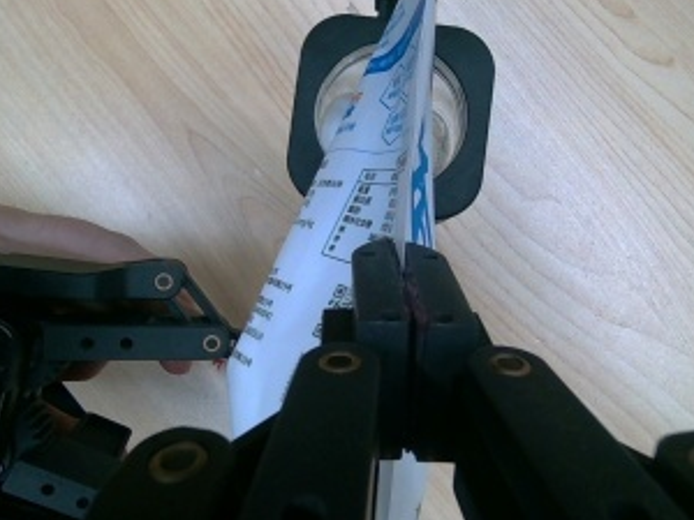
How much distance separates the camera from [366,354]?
7.5 centimetres

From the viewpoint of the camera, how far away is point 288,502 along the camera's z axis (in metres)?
0.049

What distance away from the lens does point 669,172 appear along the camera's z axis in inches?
10.44

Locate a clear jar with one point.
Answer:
(447,123)

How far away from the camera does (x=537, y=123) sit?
26.7cm

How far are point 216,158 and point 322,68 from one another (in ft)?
0.344

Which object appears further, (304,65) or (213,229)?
(213,229)

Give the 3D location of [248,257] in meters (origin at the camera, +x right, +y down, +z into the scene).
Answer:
(-0.052, -0.001, 0.269)

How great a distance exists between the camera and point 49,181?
273mm

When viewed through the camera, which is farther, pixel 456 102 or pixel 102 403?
pixel 102 403

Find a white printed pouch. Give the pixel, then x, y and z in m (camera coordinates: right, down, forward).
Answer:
(362, 206), at (0.004, -0.015, 0.143)

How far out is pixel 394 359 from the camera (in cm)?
8.0

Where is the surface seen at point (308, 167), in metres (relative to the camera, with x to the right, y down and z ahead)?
(-0.014, -0.034, 0.187)

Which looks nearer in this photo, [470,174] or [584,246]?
[470,174]

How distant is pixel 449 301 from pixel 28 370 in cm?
11.8

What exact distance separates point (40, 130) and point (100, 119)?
0.034 meters

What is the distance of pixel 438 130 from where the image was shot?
194 mm

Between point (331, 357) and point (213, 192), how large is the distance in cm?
21.4

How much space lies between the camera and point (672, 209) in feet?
0.868
